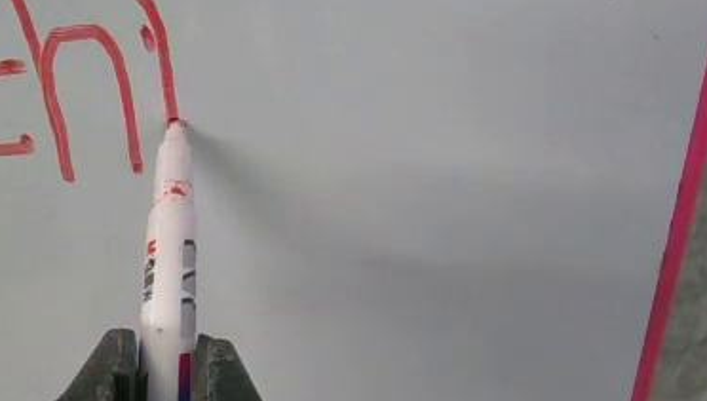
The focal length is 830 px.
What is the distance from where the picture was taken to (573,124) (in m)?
0.216

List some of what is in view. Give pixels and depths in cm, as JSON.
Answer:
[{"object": "white marker", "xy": [168, 274], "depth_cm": 14.5}]

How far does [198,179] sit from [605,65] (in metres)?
0.099

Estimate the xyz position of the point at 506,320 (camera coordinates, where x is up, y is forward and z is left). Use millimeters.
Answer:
(-36, 253, -44)

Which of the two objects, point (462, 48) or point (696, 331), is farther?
point (696, 331)

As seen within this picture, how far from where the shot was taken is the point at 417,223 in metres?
0.221

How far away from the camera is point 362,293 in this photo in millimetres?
231

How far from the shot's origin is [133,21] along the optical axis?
169 mm

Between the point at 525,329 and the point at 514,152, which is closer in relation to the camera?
the point at 514,152

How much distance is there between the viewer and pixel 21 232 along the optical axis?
0.623 feet

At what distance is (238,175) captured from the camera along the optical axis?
0.648 feet

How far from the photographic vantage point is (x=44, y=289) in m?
0.201

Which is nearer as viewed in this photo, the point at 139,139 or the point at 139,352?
the point at 139,352

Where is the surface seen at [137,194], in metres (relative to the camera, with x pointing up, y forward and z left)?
(0.001, 0.193, 0.052)

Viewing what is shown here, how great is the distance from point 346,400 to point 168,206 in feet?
0.391

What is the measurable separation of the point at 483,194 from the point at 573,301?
56 millimetres

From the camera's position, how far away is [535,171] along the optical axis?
222mm

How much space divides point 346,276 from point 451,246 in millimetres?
29
